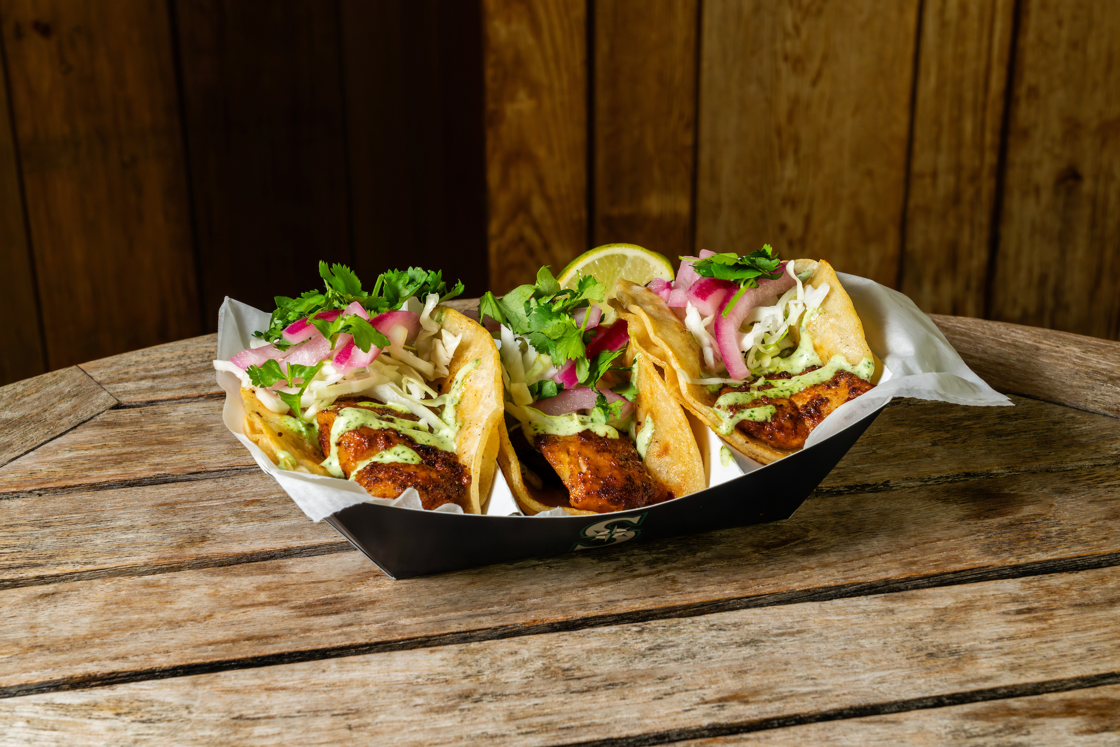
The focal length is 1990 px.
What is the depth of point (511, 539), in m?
0.695
